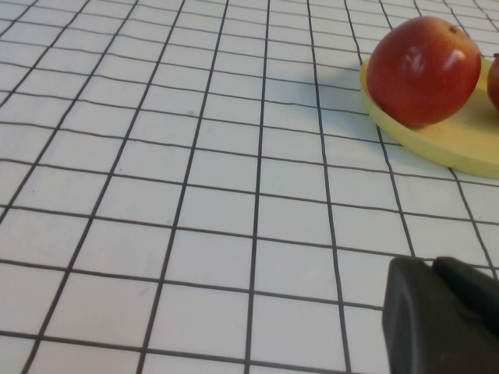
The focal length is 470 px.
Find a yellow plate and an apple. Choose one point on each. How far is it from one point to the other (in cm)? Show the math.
Yellow plate: pixel (461, 142), depth ≈ 38.9 cm
Apple: pixel (425, 66), depth ≈ 34.8 cm
Offset in the image plane ≈ 6.8 cm
Depth offset = 38.9 - 34.8 = 4.1 cm
Distance = √(offset in the image plane² + depth offset²) = √(6.8² + 4.1²) = 7.9 cm
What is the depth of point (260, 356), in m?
0.227
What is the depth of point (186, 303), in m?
0.243
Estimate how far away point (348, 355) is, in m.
0.233
